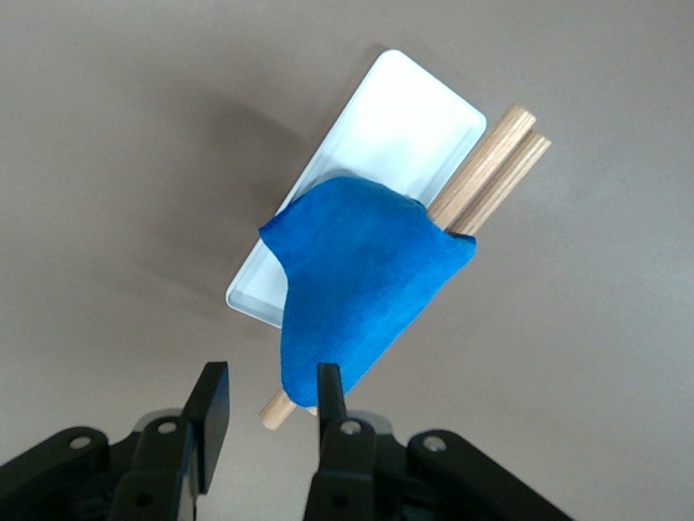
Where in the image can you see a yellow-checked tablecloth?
not visible
